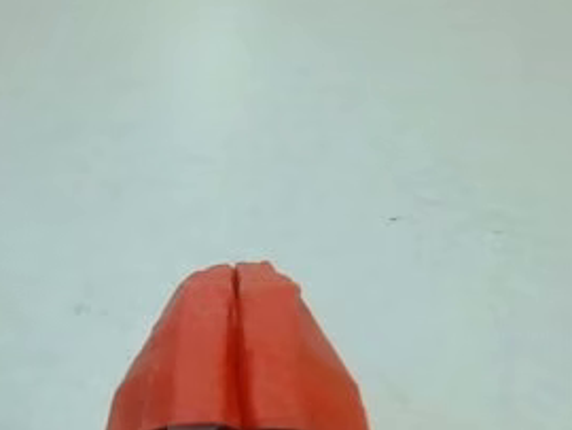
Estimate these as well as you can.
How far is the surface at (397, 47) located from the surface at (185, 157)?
Measured point to point, the surface at (397, 47) and the surface at (185, 157) are 200mm apart.
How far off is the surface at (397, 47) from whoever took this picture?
Looking through the camera, the surface at (397, 47) is about 436mm away.
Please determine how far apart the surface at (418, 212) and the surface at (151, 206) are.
A straight line from the surface at (418, 212) to the surface at (151, 206) would be 106mm long.
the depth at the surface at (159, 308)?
From the lens, the surface at (159, 308) is about 202mm away.
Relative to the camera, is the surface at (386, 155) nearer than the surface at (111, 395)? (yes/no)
no
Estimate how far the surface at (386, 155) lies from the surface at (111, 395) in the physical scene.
The surface at (111, 395) and the surface at (386, 155) are 182mm apart.
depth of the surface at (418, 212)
The estimated depth of the surface at (418, 212) from the camera is 260mm.
